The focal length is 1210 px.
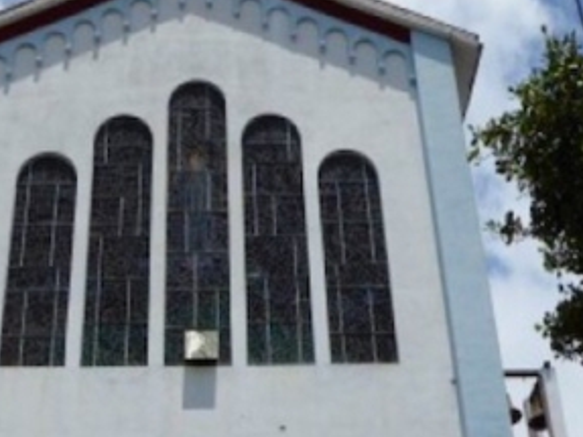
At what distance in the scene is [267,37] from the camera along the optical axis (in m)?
20.5

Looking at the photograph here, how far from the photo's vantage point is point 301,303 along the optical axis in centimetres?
1733

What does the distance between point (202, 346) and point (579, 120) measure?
5959 millimetres

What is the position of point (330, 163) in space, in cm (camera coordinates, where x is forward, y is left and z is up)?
(1903, -59, 85)

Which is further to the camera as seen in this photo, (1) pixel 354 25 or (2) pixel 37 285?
(1) pixel 354 25

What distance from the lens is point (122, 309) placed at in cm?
1716

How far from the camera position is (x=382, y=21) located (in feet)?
67.9

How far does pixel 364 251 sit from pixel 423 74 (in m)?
3.66

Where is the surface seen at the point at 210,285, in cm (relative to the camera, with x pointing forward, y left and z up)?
(1748, 118, -97)

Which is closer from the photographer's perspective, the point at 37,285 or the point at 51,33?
the point at 37,285

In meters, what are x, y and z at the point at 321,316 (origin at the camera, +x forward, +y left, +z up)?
(17.17, -0.43, -1.39)

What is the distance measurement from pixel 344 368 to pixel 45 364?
163 inches

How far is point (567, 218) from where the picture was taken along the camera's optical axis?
55.3 feet

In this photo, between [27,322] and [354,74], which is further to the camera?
[354,74]

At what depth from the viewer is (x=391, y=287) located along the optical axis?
1760 cm

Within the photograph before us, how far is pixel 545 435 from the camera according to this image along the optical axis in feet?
61.4

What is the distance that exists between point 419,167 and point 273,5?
13.7 ft

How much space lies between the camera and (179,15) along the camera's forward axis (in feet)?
68.3

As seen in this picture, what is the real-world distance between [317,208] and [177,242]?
2207 millimetres

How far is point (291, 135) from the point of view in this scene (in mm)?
19294

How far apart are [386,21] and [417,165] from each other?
3029 mm
